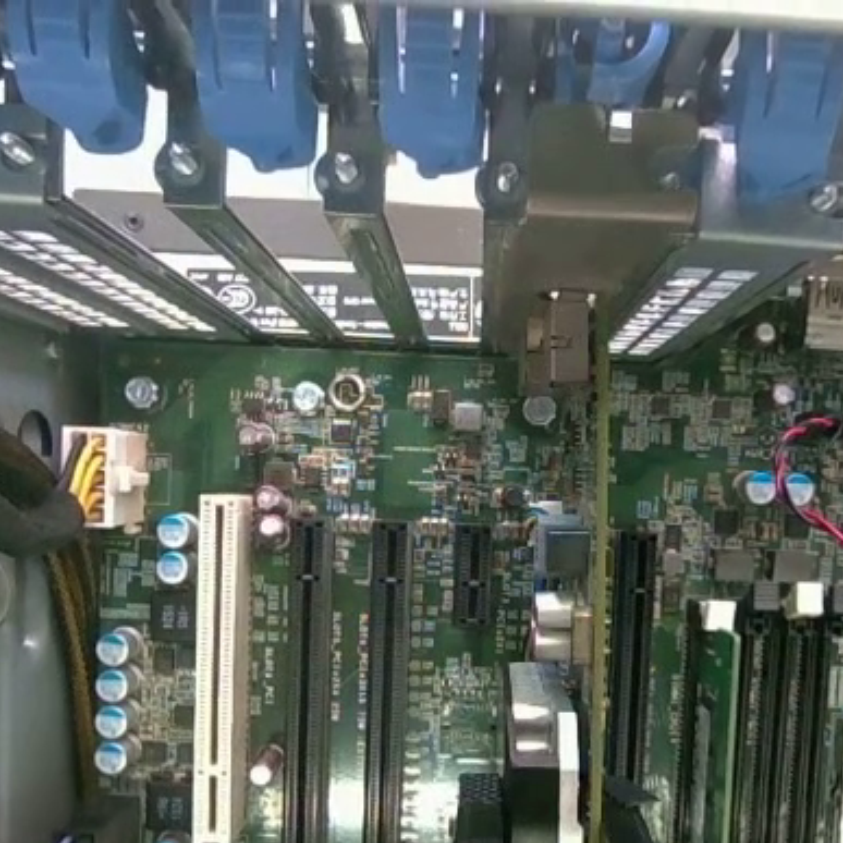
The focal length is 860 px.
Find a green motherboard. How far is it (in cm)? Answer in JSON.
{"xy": [687, 456], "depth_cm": 22.1}
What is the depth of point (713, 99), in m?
0.104
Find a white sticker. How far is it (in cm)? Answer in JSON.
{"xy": [436, 231], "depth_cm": 12.2}
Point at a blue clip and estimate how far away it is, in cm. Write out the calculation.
Position in the image: (260, 79)
Edges: (201, 89), (309, 77)
Size in the image = sqrt((309 - 201)^2 + (89 - 77)^2) = 109 px
Physical size: about 1.2 cm
Depth = focal length * physical size / size in the image = 860 * 1.2 / 109 = 9.5 cm
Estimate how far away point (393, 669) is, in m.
0.220
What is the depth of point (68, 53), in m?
0.092
